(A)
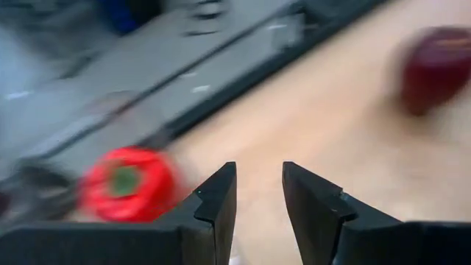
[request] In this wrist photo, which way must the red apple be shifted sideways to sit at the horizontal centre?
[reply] left
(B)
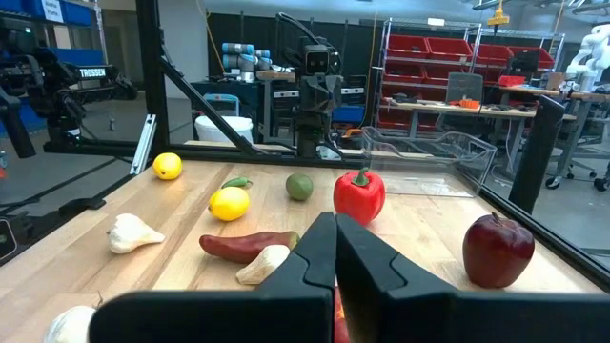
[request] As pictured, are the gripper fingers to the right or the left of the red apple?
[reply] left
